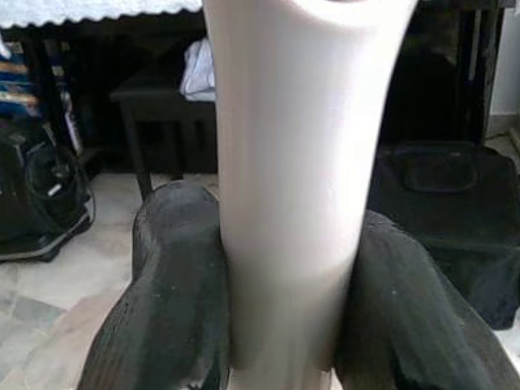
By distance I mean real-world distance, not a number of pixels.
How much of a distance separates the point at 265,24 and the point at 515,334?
1.17 metres

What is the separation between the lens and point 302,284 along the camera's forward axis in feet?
0.24

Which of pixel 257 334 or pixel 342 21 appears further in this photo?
pixel 257 334

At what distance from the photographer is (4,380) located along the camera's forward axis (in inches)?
42.05

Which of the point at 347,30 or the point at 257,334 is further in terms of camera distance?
the point at 257,334

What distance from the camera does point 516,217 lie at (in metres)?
1.05

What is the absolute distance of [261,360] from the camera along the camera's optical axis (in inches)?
3.31

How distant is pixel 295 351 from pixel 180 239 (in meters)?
0.03

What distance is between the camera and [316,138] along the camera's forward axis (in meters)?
0.06

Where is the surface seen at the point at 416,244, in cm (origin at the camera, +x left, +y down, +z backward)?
(-2.5, 0.8, -8.5)

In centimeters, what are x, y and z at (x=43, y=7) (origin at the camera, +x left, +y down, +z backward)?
(55.5, -48.2, -133.3)

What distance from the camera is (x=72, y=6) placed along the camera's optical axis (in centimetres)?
131.9

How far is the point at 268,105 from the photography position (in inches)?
2.43

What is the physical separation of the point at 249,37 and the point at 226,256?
3.2 centimetres

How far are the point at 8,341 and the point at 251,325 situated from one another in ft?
4.12

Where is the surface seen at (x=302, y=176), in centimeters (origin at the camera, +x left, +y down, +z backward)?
(-0.5, -0.2, -6.6)

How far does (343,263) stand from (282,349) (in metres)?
0.02

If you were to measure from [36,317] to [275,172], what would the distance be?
130.3 cm

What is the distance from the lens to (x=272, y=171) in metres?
0.07

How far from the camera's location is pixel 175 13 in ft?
4.23
